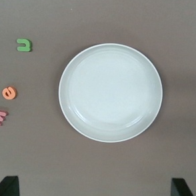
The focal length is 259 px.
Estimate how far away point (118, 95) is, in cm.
51.3
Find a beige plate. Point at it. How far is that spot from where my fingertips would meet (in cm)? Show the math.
Where the fingertips would meet: pixel (97, 183), depth: about 16.4 cm
Beige plate: pixel (110, 93), depth: about 51.2 cm
Ahead = object depth - fingertip depth = 51.2 - 16.4 = 34.8 cm
Right of the fingertips: about 0.3 cm
Down from the fingertips: about -5.3 cm
Straight-line distance = sqrt(ahead^2 + right^2 + down^2) = sqrt(34.8^2 + 0.3^2 + (-5.3)^2) = 35.2 cm
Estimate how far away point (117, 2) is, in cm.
47.0
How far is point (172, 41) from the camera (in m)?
0.489
